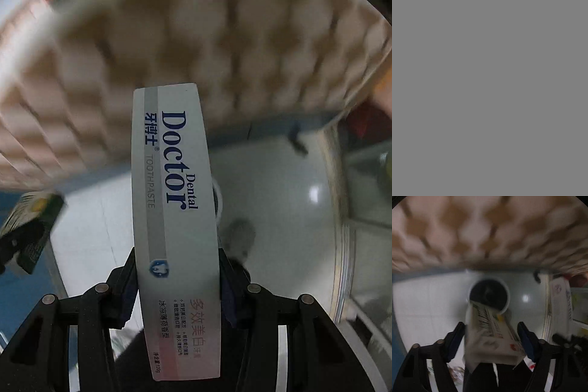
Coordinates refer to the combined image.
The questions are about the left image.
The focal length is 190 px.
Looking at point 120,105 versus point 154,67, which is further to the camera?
point 120,105

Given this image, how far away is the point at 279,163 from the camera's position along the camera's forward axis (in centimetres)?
77.7

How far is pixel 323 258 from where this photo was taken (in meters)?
0.740

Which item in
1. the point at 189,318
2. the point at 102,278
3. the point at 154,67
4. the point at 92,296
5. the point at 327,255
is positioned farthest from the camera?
the point at 102,278

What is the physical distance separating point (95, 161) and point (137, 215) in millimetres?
330

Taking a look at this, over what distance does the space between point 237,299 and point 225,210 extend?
0.751 metres

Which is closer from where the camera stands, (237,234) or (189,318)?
(189,318)

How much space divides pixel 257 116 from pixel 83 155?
0.351 m

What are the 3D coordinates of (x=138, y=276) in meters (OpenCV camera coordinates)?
(-0.031, 0.043, 0.090)

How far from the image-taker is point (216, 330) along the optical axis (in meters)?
0.089

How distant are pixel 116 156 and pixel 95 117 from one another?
162 mm

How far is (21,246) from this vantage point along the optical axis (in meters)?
0.100

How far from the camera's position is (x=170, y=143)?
0.108 m

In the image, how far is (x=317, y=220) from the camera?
750 mm

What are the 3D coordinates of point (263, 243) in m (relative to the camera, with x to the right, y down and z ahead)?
(0.311, 0.211, 0.787)

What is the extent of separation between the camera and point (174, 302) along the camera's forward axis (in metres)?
0.088

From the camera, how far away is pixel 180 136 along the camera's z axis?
11.0 cm
